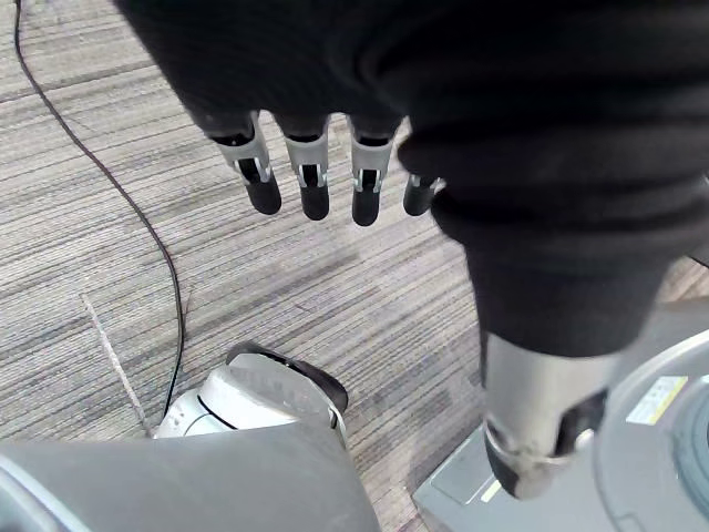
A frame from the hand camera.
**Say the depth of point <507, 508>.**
Its depth is about 375 millimeters.

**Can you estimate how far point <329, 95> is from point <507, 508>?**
roughly 462 millimeters

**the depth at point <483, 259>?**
Estimated at 63 millimeters.

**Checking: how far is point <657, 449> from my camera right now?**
Somewhere near 340 millimeters.

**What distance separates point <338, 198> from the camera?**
604 millimeters from the camera.

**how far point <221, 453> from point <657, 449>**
Approximately 422 millimeters.

